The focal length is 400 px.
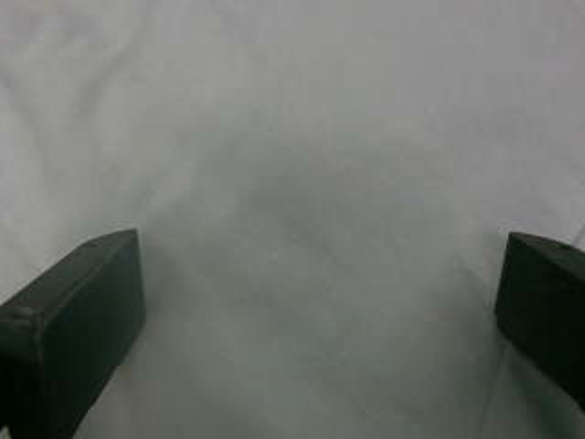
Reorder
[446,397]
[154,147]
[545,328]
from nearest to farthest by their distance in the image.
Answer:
[545,328]
[446,397]
[154,147]

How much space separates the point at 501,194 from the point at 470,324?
0.156 feet

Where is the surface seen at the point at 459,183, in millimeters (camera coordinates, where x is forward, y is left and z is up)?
(128, -54, 11)

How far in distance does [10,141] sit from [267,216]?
0.298 feet

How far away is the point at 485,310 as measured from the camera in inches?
4.09

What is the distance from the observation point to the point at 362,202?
124 millimetres

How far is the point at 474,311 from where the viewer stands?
0.348 feet

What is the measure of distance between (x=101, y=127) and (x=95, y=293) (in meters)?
0.082

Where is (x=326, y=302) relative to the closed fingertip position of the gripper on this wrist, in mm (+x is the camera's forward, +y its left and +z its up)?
(3, -3, -18)

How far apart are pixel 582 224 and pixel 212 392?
11.8 centimetres

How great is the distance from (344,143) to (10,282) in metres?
0.110

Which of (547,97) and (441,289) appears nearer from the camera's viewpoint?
(441,289)

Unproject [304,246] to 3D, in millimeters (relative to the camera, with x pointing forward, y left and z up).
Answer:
(121, -4, -8)

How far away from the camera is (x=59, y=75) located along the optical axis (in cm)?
13.8

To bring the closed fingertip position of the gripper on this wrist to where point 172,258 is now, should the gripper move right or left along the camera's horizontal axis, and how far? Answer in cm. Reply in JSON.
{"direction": "left", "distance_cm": 3.9}

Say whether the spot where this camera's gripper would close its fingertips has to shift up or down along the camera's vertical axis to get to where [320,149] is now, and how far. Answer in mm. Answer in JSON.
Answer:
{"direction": "up", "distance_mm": 29}

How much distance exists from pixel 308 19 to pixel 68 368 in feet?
0.431

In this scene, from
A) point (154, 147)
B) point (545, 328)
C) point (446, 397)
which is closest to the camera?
point (545, 328)

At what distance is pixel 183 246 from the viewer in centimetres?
11.6

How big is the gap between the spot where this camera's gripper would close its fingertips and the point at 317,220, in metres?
0.012

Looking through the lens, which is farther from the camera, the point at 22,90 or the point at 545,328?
the point at 22,90

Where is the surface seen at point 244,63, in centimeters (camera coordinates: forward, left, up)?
(14.1, 1.7, 5.6)

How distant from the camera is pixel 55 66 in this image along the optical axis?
0.457ft

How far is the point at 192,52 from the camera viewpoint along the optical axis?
0.468ft

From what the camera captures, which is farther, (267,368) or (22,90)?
(22,90)

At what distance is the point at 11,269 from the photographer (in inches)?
4.60

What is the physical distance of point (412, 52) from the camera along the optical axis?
14.3 centimetres
